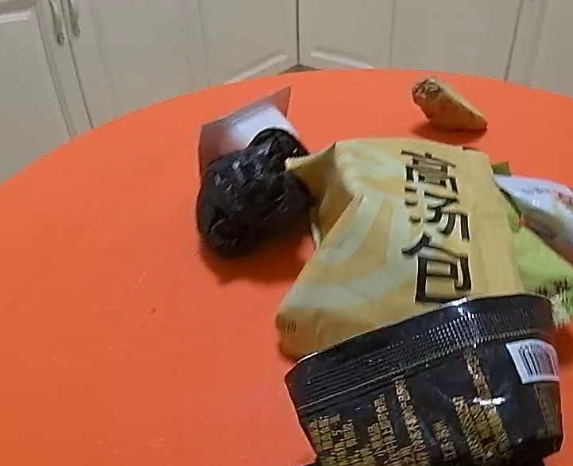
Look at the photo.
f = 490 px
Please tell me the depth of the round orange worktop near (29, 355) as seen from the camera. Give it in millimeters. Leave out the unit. 192
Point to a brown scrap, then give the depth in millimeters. (447, 106), 256 millimetres
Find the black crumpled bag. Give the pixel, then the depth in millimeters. (246, 197), 202 millimetres
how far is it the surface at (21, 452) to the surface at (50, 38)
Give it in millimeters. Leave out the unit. 1230
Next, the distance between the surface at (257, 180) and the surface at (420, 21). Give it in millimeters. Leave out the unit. 1456
